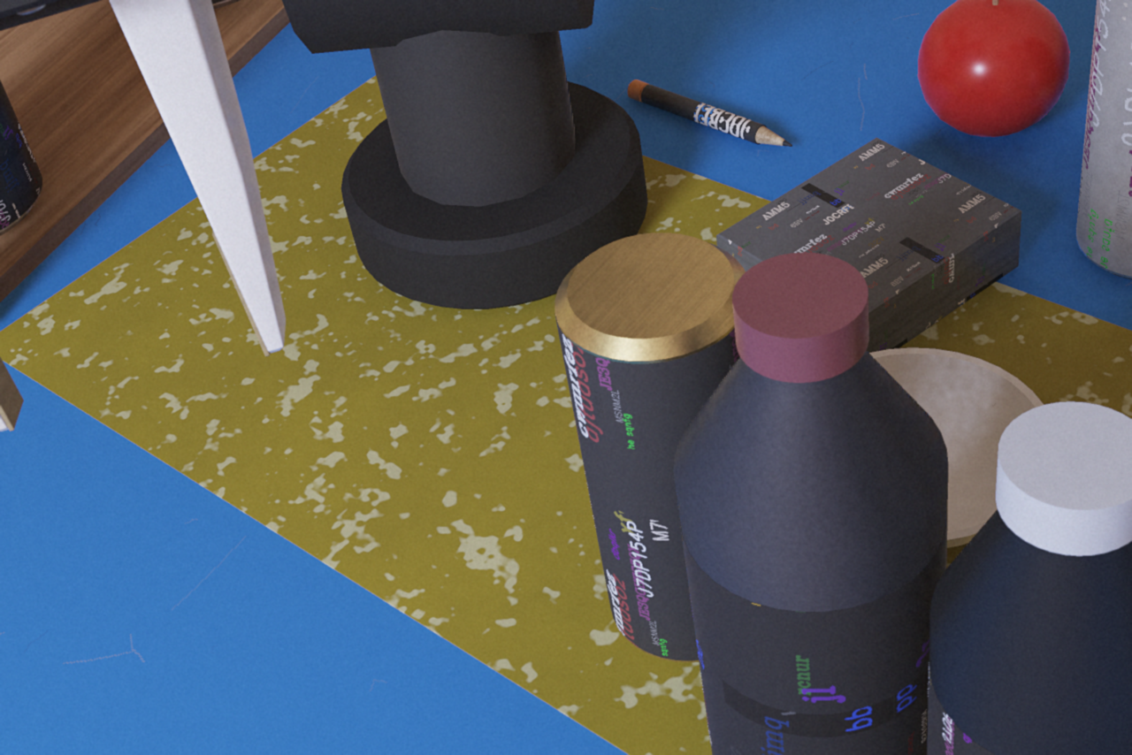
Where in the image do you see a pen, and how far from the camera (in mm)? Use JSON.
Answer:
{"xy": [704, 114], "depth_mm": 717}

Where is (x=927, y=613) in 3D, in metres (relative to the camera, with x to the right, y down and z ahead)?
(0.089, 0.058, 0.396)

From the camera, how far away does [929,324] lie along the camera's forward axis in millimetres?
598

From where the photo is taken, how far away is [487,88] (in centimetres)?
60.5

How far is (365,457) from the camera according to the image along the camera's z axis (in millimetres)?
592

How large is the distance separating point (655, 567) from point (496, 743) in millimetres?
77

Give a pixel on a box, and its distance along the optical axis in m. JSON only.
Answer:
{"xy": [890, 236], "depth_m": 0.599}

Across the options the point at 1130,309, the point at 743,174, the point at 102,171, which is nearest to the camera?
the point at 1130,309

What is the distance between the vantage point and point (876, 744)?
16.41 inches

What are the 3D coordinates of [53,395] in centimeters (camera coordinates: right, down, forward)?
(-20.7, 0.7, 64.6)

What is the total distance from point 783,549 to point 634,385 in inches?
2.80

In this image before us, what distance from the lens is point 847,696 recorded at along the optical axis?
400 mm

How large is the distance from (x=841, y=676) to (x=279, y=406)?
29.4cm

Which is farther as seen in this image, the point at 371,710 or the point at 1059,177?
the point at 1059,177

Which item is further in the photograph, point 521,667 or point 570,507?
point 570,507

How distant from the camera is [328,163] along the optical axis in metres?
0.743

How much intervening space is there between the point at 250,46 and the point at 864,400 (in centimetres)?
54.4

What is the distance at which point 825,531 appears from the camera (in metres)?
0.365

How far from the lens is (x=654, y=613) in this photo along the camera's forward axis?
484 mm
